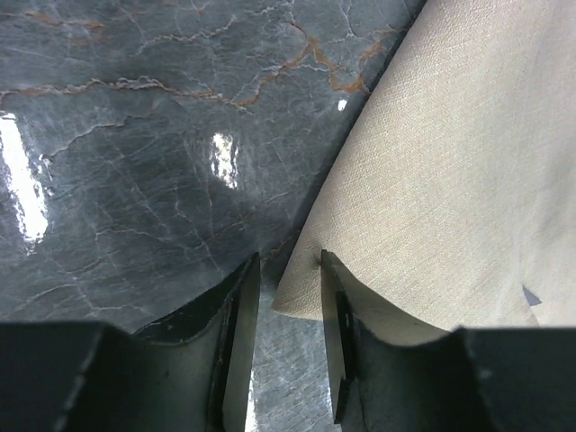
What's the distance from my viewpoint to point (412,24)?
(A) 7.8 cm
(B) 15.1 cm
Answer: B
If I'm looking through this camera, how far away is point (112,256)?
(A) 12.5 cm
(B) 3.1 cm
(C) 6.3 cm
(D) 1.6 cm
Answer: A
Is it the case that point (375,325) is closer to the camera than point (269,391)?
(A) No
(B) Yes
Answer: B
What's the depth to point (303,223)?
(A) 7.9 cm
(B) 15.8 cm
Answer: B
